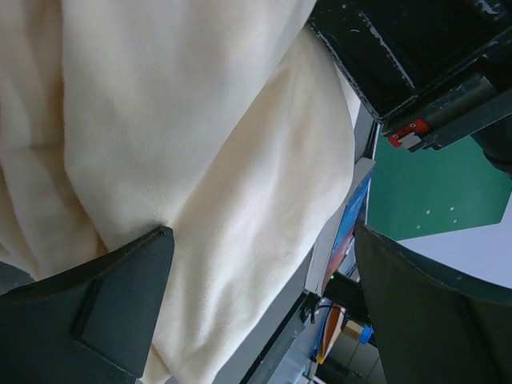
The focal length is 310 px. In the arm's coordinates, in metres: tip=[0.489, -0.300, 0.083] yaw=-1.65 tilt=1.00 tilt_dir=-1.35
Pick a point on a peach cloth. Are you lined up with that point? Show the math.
Peach cloth: at (200, 160)
Going straight down, the gripper lands at: (227, 216)
Offset right in the picture ≈ -0.009 m
Offset up in the picture ≈ 0.035 m
Picture right, in the arm's axes = (cos(yaw), sin(yaw)) = (cos(-1.65), sin(-1.65)) = (-0.079, -0.997)
Picture up, in the arm's axes = (-sin(yaw), cos(yaw)) = (0.997, -0.079)
Move = offset right × picture right + offset up × picture up = -0.009 × (-0.079, -0.997) + 0.035 × (0.997, -0.079) = (0.036, 0.006) m
Goal = tip + move = (0.489, -0.300) + (0.036, 0.006) = (0.525, -0.294) m
Distance to move = √(0.036² + 0.006²) = 0.036 m
Lined up (within 0.02 m)? 0.036 ≥ 0.02, so no
